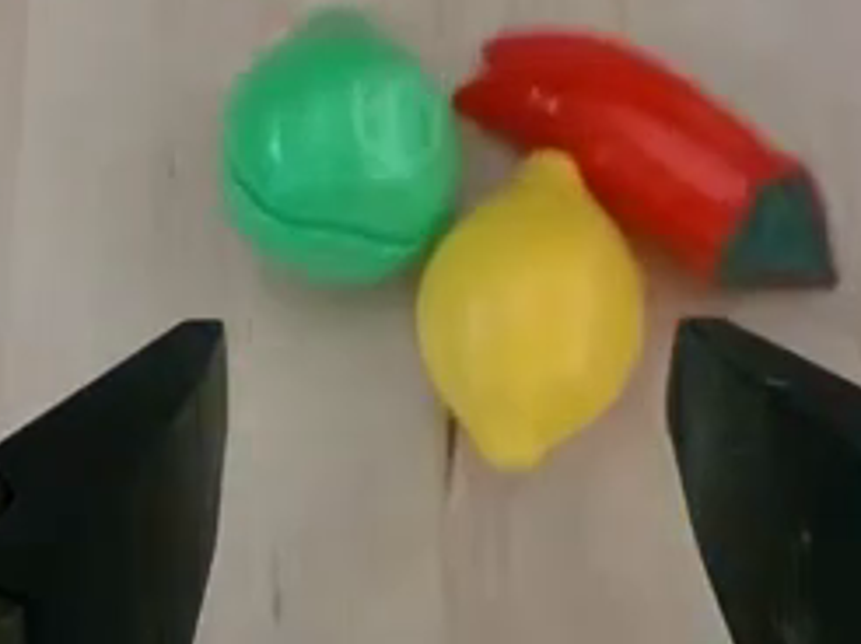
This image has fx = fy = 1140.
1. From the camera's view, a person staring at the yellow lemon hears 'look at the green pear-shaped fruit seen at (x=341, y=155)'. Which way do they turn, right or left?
left
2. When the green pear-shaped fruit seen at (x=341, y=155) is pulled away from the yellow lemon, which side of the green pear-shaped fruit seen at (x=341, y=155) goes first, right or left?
left
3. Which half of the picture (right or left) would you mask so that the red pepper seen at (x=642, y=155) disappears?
right
